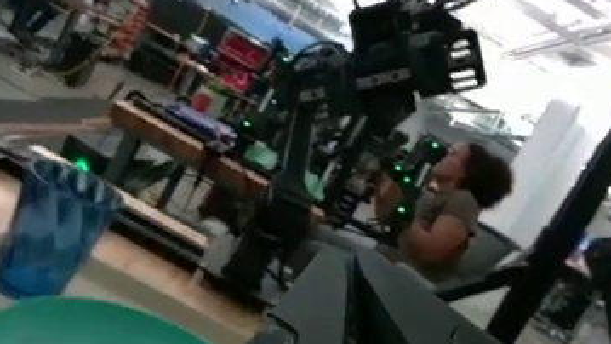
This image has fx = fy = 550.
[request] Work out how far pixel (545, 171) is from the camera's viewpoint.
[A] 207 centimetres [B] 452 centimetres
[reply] B
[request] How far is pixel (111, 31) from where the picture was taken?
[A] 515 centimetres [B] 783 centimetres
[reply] A
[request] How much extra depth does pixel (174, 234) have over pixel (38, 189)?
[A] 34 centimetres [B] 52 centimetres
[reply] A
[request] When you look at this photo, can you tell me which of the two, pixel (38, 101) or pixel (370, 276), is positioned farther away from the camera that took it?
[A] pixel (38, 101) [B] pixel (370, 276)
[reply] A
